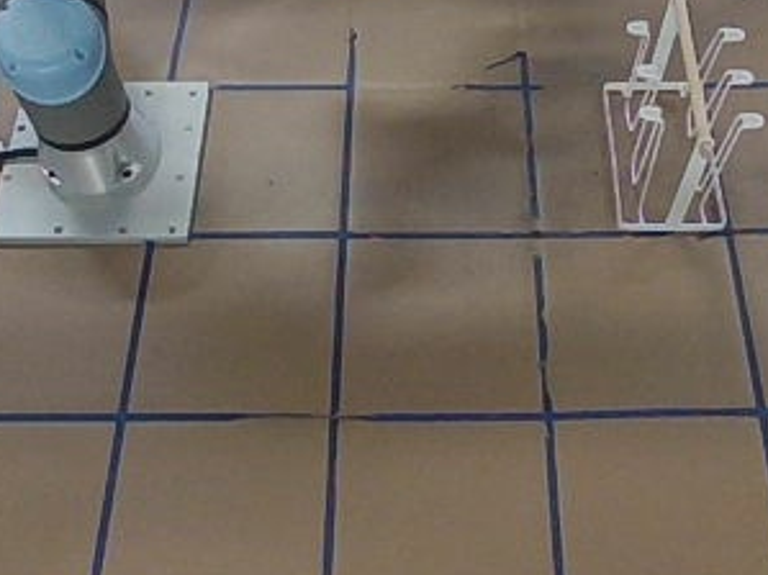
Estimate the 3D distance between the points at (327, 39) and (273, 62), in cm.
8.5
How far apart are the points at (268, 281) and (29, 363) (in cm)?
28.8
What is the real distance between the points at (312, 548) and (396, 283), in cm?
32.8
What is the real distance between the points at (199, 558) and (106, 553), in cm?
9.7
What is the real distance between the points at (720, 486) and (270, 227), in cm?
61.2
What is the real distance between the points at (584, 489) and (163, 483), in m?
0.455
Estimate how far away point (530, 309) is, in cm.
112.1
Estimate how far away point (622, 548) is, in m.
0.987
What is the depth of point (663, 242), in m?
1.173
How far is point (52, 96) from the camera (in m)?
1.043
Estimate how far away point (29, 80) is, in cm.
102.5
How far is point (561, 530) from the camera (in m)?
0.999
